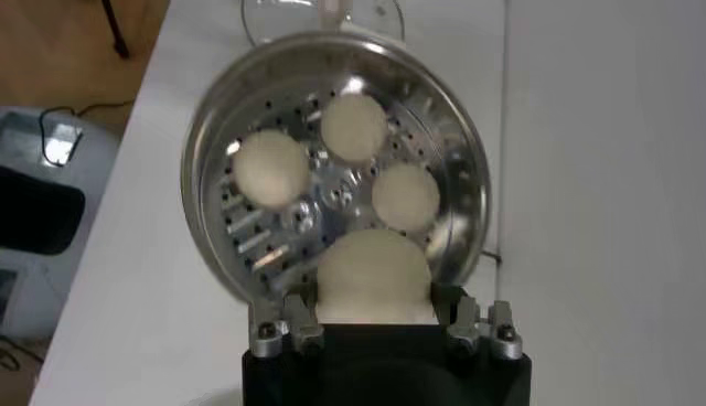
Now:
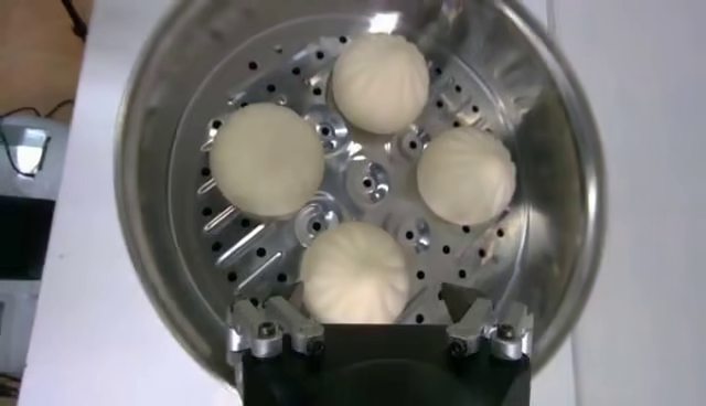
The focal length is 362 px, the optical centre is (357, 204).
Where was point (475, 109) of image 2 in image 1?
[421, 152]
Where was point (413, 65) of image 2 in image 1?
[377, 120]
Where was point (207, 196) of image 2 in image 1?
[227, 187]
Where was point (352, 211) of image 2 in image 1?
[324, 212]
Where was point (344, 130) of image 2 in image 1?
[326, 155]
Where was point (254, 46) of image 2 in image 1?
[271, 92]
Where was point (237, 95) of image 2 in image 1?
[255, 123]
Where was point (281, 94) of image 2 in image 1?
[285, 125]
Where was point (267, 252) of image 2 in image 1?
[261, 229]
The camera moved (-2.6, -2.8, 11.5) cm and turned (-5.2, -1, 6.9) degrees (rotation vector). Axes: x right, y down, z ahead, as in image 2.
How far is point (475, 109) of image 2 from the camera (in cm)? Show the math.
Same point in image 1: (421, 152)
Lens distortion: small
With the camera's turn undone = (421, 152) rotated by (5.2, 1, -6.9) degrees = (420, 110)
Parallax in x = 420 - 475 = -55 px
Pixels from centre = 420 - 357 = 63 px
Depth = (focal length × move right - pixels from centre × move ahead) / parallax = (362 × (-2.6) - 63 × 11.5) / (-55) = (-941.2 - 724.5) / (-55) = -1665.7 / (-55) = 30.3 cm
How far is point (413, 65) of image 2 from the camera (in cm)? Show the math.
Same point in image 1: (377, 120)
Lens distortion: small
With the camera's turn undone = (377, 120) rotated by (5.2, 1, -6.9) degrees = (371, 82)
Parallax in x = 371 - 413 = -42 px
Pixels from centre = 371 - 357 = 14 px
Depth = (focal length × move right - pixels from centre × move ahead) / parallax = (362 × (-2.6) - 14 × 11.5) / (-42) = (-941.2 - 161) / (-42) = -1102.2 / (-42) = 26.2 cm
